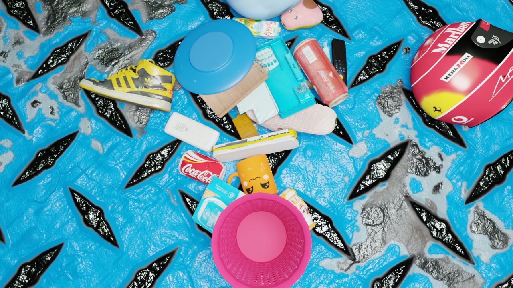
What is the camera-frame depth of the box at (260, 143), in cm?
87.5
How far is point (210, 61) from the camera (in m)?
0.91
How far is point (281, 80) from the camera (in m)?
0.89
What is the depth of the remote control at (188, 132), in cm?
93.4
